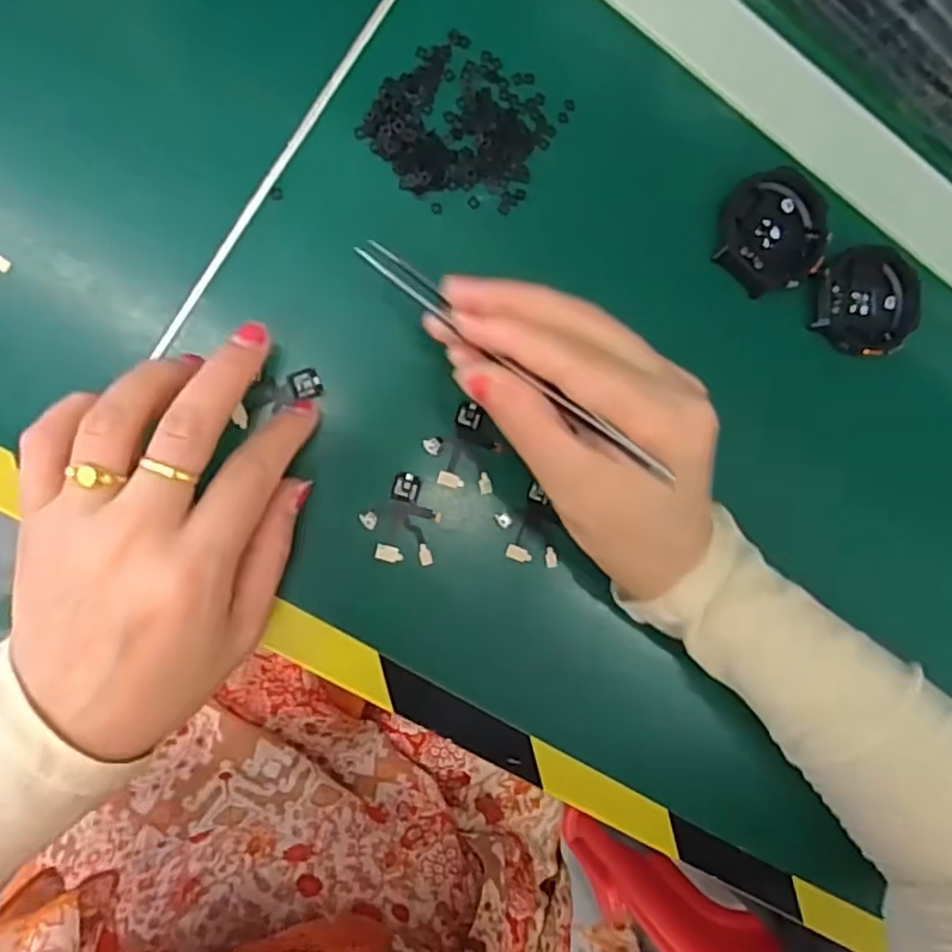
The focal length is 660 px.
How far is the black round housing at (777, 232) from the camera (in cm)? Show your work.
Endpoints: (759, 172), (759, 297)
Physical size ≈ 5.6 cm
Size in the image = 297 - 172 = 125 px
Distance from the camera = focal length × physical size / size in the image = 660 × 5.6 / 125 = 29.6 cm
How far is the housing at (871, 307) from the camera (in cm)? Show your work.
Endpoints: (811, 300), (921, 300)
Physical size ≈ 5.1 cm
Size in the image = 921 - 811 = 110 px
Distance from the camera = focal length × physical size / size in the image = 660 × 5.1 / 110 = 30.6 cm
